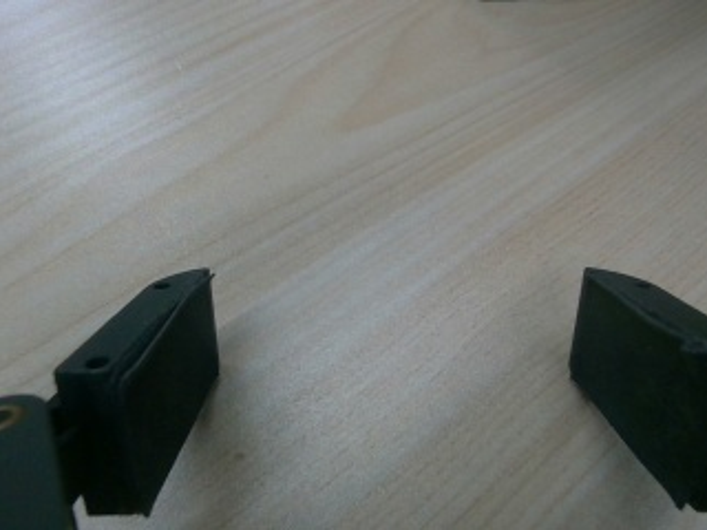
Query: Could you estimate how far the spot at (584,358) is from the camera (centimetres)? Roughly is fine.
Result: 9 cm
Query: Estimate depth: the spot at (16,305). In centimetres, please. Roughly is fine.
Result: 12 cm
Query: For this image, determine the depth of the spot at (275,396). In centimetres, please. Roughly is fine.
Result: 10 cm
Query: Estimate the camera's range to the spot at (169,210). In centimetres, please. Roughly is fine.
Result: 13 cm
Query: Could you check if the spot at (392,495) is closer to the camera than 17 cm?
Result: yes
